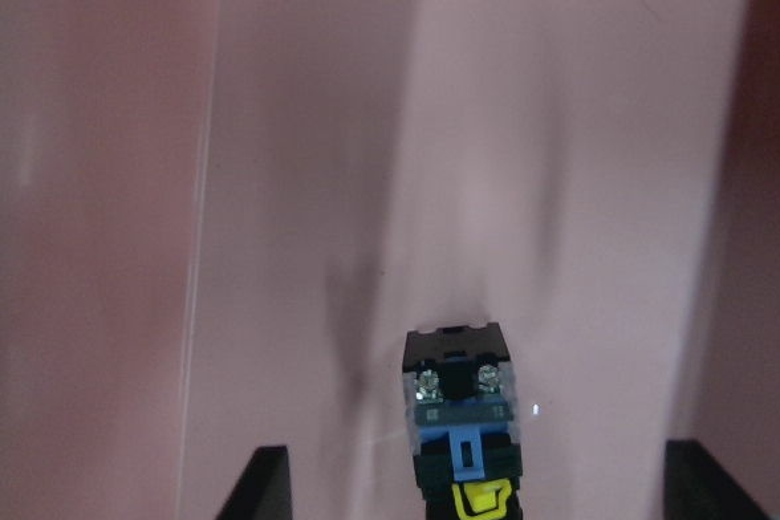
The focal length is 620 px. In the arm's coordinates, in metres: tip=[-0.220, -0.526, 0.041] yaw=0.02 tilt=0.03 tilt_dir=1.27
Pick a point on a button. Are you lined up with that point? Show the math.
Button: pixel (458, 426)
Going straight down, the gripper lands at: (472, 454)
Offset right in the image: about -0.004 m
Offset up in the image: about 0.008 m
Image right, in the arm's axes = (cos(yaw), sin(yaw)) = (cos(0.02), sin(0.02)) = (1.000, 0.020)
Image up, in the arm's axes = (-sin(yaw), cos(yaw)) = (-0.020, 1.000)
Move = offset right * image right + offset up * image up = -0.004 * (1.000, 0.020) + 0.008 * (-0.020, 1.000) = (-0.004, 0.008) m
Goal = tip + move = (-0.220, -0.526) + (-0.004, 0.008) = (-0.224, -0.518) m
Length of the move = sqrt((-0.004)^2 + 0.008^2) = 0.009 m
Lined up (within 0.02 m)? 0.009 < 0.02, so yes
